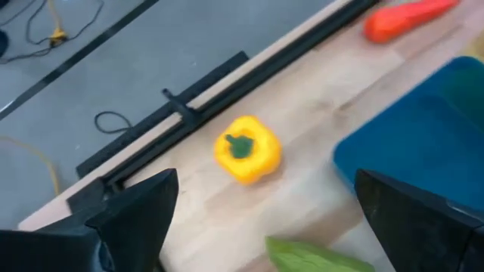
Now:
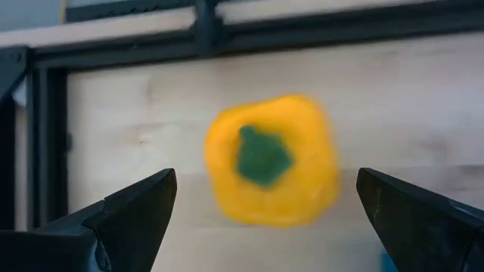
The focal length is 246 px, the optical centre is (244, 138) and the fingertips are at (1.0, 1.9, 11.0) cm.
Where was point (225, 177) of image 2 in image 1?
[232, 163]
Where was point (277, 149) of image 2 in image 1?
[244, 139]
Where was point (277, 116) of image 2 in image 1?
[237, 127]
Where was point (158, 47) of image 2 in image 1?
[168, 139]
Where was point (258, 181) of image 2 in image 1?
[244, 157]
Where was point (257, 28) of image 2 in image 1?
[211, 102]
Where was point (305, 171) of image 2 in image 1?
[260, 142]
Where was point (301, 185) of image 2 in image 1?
[262, 148]
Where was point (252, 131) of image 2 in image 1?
[231, 138]
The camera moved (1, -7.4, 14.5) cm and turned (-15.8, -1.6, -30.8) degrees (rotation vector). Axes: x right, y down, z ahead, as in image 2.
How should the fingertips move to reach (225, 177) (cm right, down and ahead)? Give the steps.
Same point in image 1: (232, 163)
Lens distortion: small
With the camera's turn undone = (232, 163) rotated by (15.8, 1.6, 30.8) degrees = (245, 90)
Shift in y = 90 - 177 = -87 px
Pixels from centre = 90 - 138 = -48 px
Depth = (focal length * move down - pixels from centre * move ahead) / shift = (246 * (-7.4) - (-48) * 14.5) / (-87) = (-1820.4 - (-696)) / (-87) = -1124.4 / (-87) = 12.9 cm
Right of the camera = (x - centre x) * depth / focal length = (225 - 244) * 12.9 / 246 = -1.0 cm
Down from the camera = (y - centre y) * depth / focal length = (177 - 138) * 12.9 / 246 = 2.0 cm
Offset = (right, down, depth) - fingertips = (-1.0, 2.0, 12.9) - (1.0, 1.9, 11.0) = (-2.0, 0.1, 1.9) cm
Between the fingers? no
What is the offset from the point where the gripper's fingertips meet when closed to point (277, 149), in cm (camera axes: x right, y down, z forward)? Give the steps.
Same point in image 1: (244, 139)
Lens distortion: small
With the camera's turn undone = (244, 139) rotated by (15.8, 1.6, 30.8) degrees = (269, 75)
Shift in y = 75 - 149 = -74 px
Pixels from centre = 75 - 138 = -63 px
Depth = (focal length * move down - pixels from centre * move ahead) / shift = (246 * (-7.4) - (-63) * 14.5) / (-74) = (-1820.4 - (-913.5)) / (-74) = -906.9 / (-74) = 12.3 cm
Right of the camera = (x - centre x) * depth / focal length = (277 - 244) * 12.3 / 246 = 1.7 cm
Down from the camera = (y - centre y) * depth / focal length = (149 - 138) * 12.3 / 246 = 0.6 cm
Offset = (right, down, depth) - fingertips = (1.7, 0.6, 12.3) - (1.0, 1.9, 11.0) = (0.7, -1.3, 1.3) cm
Between the fingers? no
